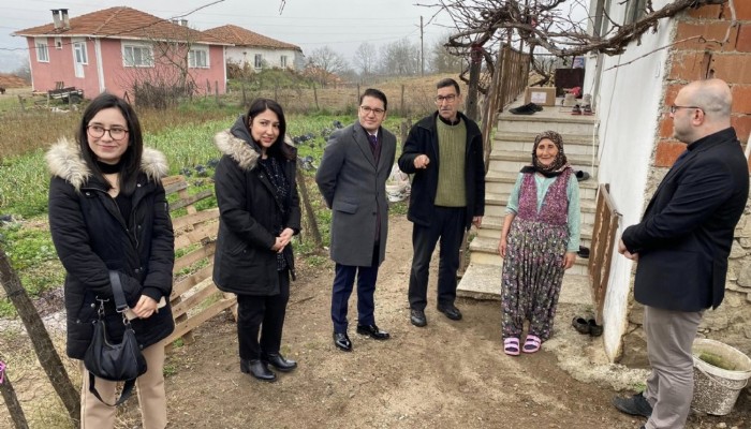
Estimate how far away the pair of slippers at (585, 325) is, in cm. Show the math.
Edge pixels: (571, 324), (602, 328)
True span ≈ 23.7 cm
Span in the image = √((602 − 571)² + (328 − 324)²) = 31 px
Focal length ≈ 500 px
Depth = focal length × true span / span in the image = 500 × 23.7 / 31 = 382.3 cm
